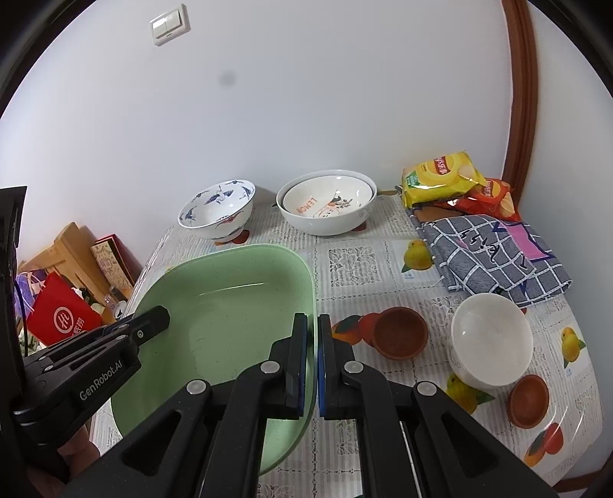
I'd like the distance from the camera to the surface at column 444, row 271. Answer in cm.
Answer:
32.0
From the camera's point of view, is the surface at column 248, row 162 or the surface at column 425, row 255 farther away?
Answer:
surface at column 248, row 162
So how far away from us is the surface at column 413, row 71 in this picture (cm)?
Answer:
34.8
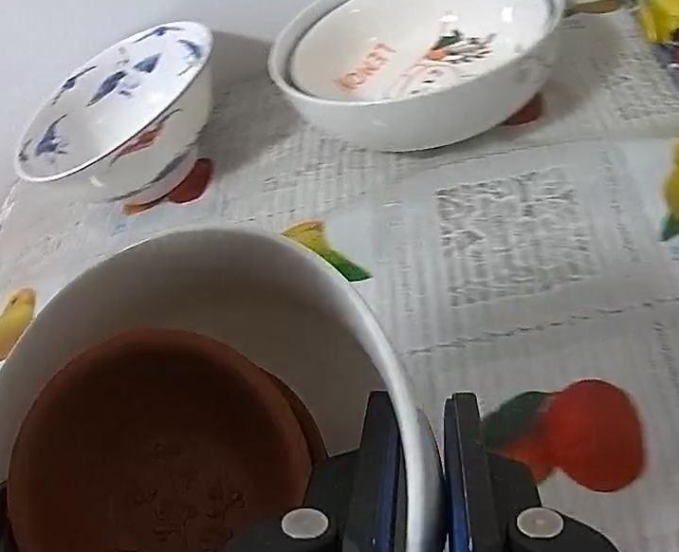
I'd like the distance from the camera to the surface at column 5, row 272. Answer in cm.
Answer:
46.1
From the camera's point of view, is the surface at column 547, row 253 or the surface at column 353, row 52 farther away?
Answer:
surface at column 353, row 52
So how far away from us is the surface at column 582, row 358 in this picture (cm)?
Answer:
25.0
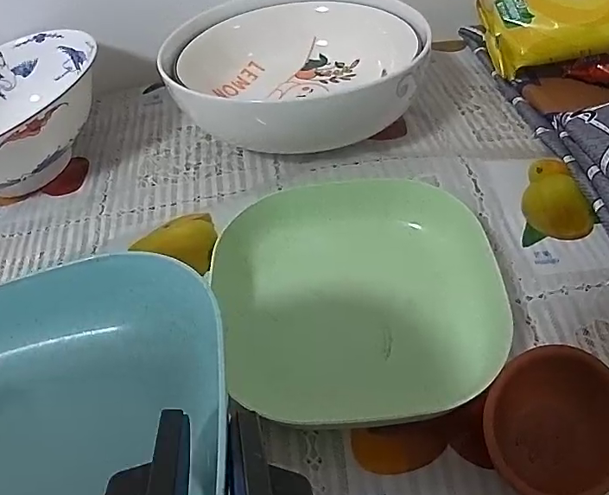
I'd like the distance from the camera to the surface at column 110, row 74. Answer in cm.
Answer:
46.0
From the camera's point of view, is the surface at column 43, row 175 or the surface at column 325, row 217 farther away?
Answer:
surface at column 43, row 175
So how far away from us is the surface at column 472, row 388 in this picture (cm)?
Answer:
21.8
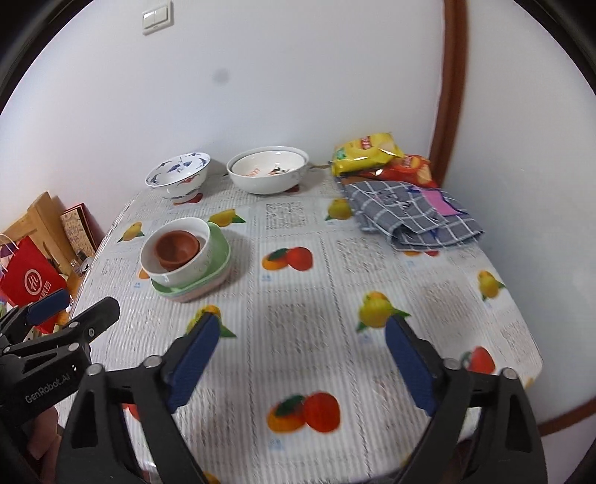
I'd like the distance from the camera to the surface at column 298, row 102. Answer in cm.
Answer:
51.3
From the camera's point of view, is the surface at column 254, row 191 or the surface at column 283, row 134 farther away?
Answer:
surface at column 283, row 134
So how far away from us is the surface at column 383, row 274 in this picture (cm)?
Answer:
35.8
